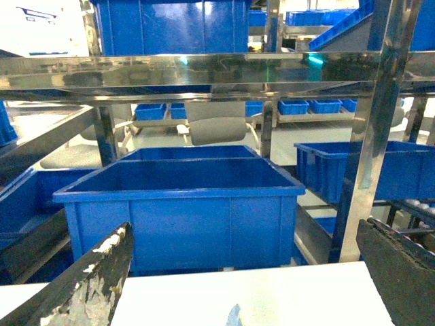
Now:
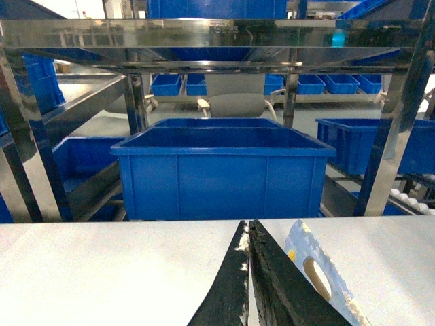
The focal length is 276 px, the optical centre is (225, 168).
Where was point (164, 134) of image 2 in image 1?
[130, 168]
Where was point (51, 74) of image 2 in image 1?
[0, 110]
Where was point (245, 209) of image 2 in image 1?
[209, 255]
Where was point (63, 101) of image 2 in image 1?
[15, 138]
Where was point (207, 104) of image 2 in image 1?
[187, 130]
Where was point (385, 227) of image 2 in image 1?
[362, 274]
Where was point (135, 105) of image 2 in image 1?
[105, 135]
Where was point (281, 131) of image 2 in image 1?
[255, 161]
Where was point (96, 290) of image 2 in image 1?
out of view
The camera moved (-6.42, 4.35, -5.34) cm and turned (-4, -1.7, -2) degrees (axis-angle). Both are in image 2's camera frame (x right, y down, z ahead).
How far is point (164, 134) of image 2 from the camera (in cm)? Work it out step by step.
Same point in image 1: (130, 168)
Lens distortion: small
Without the rotation = (130, 168) rotated by (4, 1.7, 2) degrees = (139, 146)
Parallax in x = 139 - 164 = -25 px
Pixels from centre = 139 - 225 = -86 px
Depth = (focal length × move right - pixels from centre × move ahead) / parallax = (276 × (-6.42) - (-86) × (-5.34)) / (-25) = (-1771.92 - 459.24) / (-25) = -2231.16 / (-25) = 89.2 cm
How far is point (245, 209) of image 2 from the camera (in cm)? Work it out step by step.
Same point in image 1: (209, 255)
Lens distortion: small
Without the rotation = (209, 255) rotated by (4, 1.7, 2) degrees = (215, 234)
Parallax in x = 215 - 245 = -30 px
Pixels from centre = 215 - 225 = -10 px
Depth = (focal length × move right - pixels from centre × move ahead) / parallax = (276 × (-6.42) - (-10) × (-5.34)) / (-30) = (-1771.92 - 53.4) / (-30) = -1825.32 / (-30) = 60.8 cm
